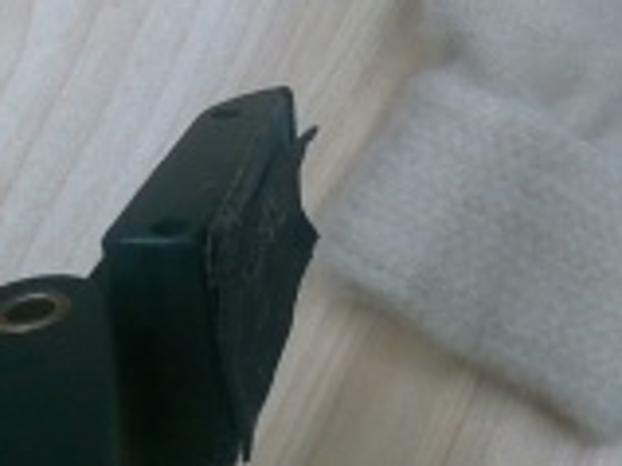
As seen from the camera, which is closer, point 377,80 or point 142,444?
point 142,444

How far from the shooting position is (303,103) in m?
0.194

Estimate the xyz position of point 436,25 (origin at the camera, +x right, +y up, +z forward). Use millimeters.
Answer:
(26, 42, 169)

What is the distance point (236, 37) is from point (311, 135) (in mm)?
31

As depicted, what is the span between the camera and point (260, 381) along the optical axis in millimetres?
92

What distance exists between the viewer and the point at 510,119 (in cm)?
16.6

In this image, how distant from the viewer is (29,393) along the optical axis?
0.070 m

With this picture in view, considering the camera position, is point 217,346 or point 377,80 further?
point 377,80

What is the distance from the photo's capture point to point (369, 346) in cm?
18.0

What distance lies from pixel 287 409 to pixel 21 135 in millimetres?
82

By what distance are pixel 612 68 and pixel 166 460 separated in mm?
125

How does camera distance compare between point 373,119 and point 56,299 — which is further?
point 373,119

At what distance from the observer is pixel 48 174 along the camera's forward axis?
0.633ft

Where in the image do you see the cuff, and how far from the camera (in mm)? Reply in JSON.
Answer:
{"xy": [514, 268], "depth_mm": 164}

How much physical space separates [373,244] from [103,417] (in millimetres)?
105

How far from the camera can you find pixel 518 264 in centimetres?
16.4

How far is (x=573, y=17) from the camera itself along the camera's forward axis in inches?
6.49

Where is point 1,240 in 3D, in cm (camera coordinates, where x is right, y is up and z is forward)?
(-6.2, -0.1, 19.0)
